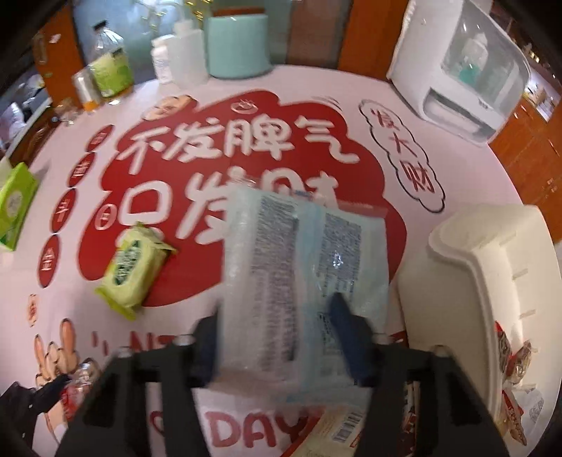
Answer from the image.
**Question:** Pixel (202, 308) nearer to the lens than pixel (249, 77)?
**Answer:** yes

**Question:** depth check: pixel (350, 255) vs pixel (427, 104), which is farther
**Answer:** pixel (427, 104)

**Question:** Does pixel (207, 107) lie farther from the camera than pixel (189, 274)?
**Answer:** yes

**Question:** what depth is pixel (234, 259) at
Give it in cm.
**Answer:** ~11.4 cm

